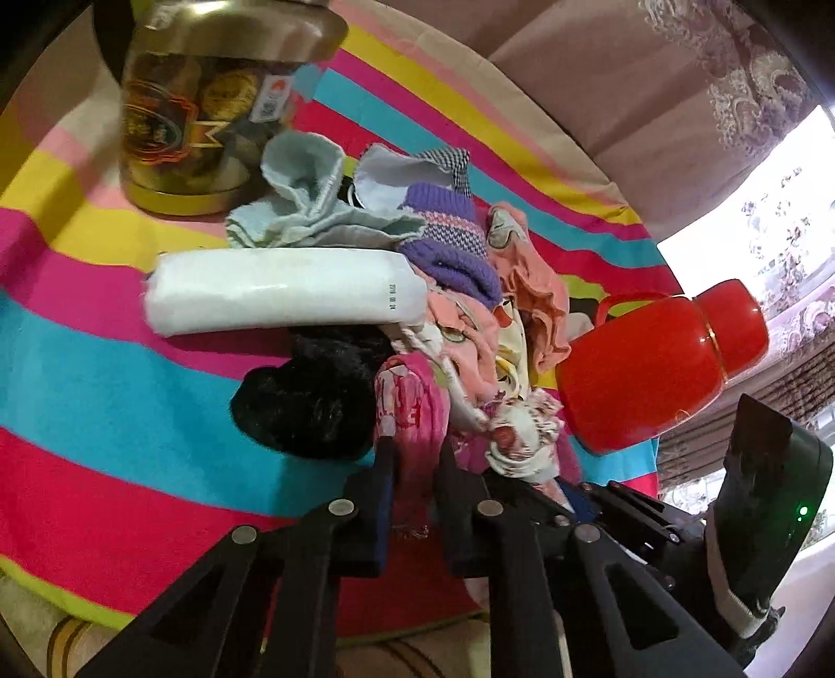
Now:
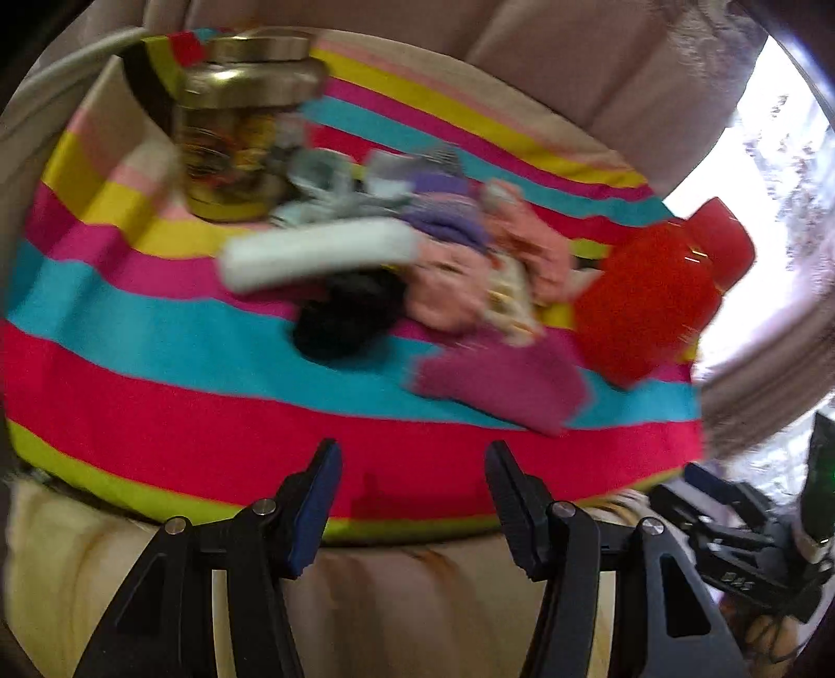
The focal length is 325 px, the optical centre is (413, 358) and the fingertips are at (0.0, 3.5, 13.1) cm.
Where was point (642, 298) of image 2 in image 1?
[641, 370]
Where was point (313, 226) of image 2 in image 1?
[280, 248]
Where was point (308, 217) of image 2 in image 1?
[275, 232]
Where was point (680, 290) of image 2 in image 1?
[685, 373]
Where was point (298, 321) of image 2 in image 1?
[246, 388]
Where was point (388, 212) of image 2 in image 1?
[383, 237]
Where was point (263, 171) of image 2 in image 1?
[227, 153]
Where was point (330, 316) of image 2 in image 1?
[289, 389]
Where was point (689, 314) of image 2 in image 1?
[689, 399]
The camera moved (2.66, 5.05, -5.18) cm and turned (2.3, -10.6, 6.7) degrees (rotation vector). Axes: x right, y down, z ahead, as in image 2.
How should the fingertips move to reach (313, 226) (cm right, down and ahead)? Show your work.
Match in image 1: (280, 248)
Lens distortion: too large to triangulate
Depth: about 19.6 cm
Right of the camera: about -6.6 cm
Down from the camera: about -8.8 cm
Offset = (right, down, depth) - fingertips = (-6.6, -8.8, 19.6) - (0.0, 3.5, 13.1) = (-6.6, -12.3, 6.5) cm
If I closed now, would that point be between the fingertips? no
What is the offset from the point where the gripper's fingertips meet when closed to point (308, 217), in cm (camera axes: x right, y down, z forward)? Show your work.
Match in image 1: (275, 232)
Lens distortion: too large to triangulate
Depth: about 20.2 cm
Right of the camera: about -7.3 cm
Down from the camera: about -9.8 cm
Offset = (right, down, depth) - fingertips = (-7.3, -9.8, 20.2) - (0.0, 3.5, 13.1) = (-7.3, -13.3, 7.1) cm
If I closed now, would that point be between the fingertips? no
